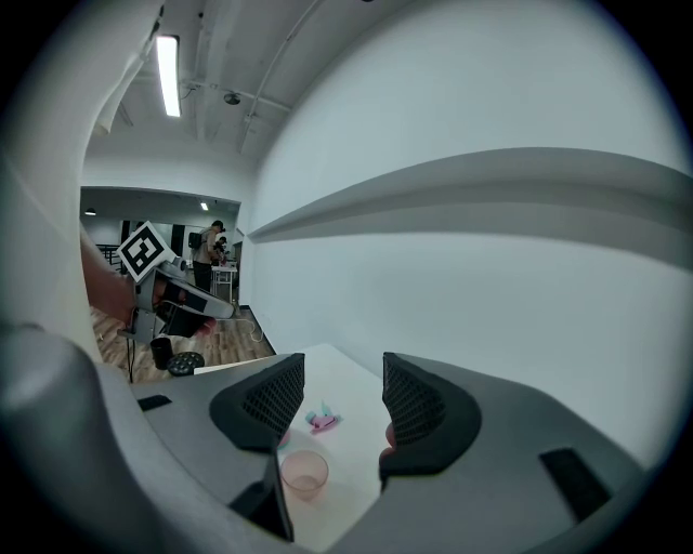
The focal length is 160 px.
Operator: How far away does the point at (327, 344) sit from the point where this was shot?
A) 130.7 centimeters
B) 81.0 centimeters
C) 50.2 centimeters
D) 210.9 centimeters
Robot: B) 81.0 centimeters
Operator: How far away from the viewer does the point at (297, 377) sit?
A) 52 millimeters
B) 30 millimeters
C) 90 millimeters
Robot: C) 90 millimeters
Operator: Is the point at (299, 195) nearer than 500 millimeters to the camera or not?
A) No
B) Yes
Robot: A) No
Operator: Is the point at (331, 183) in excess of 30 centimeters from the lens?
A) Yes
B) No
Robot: A) Yes
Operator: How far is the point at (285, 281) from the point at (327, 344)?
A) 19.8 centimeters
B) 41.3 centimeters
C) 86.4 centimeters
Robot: C) 86.4 centimeters
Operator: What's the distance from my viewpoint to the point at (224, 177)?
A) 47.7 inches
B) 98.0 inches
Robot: B) 98.0 inches
